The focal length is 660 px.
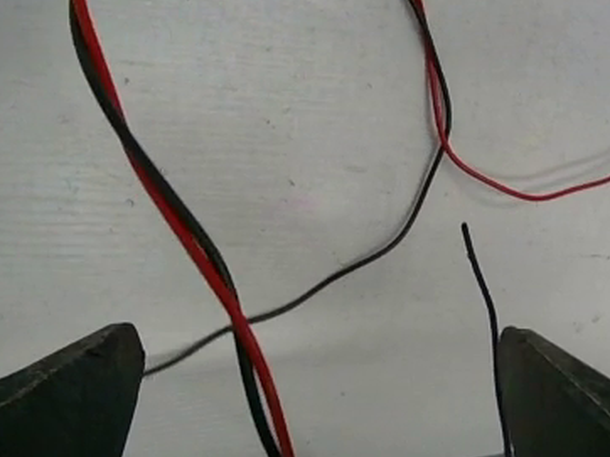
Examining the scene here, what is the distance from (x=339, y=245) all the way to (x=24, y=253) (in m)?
0.159

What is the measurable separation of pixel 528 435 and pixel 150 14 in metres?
0.245

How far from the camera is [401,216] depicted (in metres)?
0.379

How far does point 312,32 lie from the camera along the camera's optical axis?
0.326 metres

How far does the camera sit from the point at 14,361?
321mm

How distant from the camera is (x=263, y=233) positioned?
0.349 metres

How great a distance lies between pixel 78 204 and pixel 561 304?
1.058 feet

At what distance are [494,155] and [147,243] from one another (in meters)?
0.205

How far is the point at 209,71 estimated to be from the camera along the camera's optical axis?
31.4 cm

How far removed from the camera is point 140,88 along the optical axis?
305 mm

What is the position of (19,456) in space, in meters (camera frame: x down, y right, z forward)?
(0.034, -0.042, 0.098)

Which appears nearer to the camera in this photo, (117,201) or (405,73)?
(117,201)

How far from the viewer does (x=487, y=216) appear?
0.402 metres

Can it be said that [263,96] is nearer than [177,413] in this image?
Yes

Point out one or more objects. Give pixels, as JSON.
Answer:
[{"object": "red cable", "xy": [541, 198]}]

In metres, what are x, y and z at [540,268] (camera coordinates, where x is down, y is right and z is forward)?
(0.027, 0.157, 0.432)

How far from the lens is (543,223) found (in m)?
0.421

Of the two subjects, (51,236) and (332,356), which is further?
(332,356)
